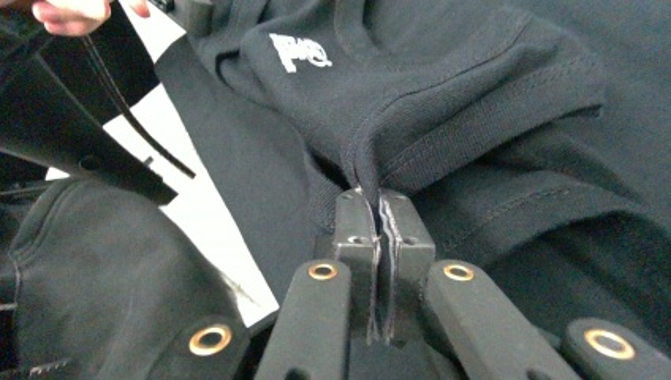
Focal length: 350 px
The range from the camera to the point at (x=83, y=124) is 0.38 m.
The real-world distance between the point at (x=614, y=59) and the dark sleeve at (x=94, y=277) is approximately 0.36 m.
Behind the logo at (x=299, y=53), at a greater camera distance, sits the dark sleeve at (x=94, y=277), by 0.11 m.
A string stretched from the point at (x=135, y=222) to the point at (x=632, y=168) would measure 0.33 m.
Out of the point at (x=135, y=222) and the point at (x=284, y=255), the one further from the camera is the point at (x=135, y=222).
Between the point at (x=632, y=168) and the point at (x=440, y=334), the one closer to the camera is the point at (x=440, y=334).
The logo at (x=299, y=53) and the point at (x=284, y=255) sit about 0.10 m from each other.
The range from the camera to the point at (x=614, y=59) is 0.13 m.
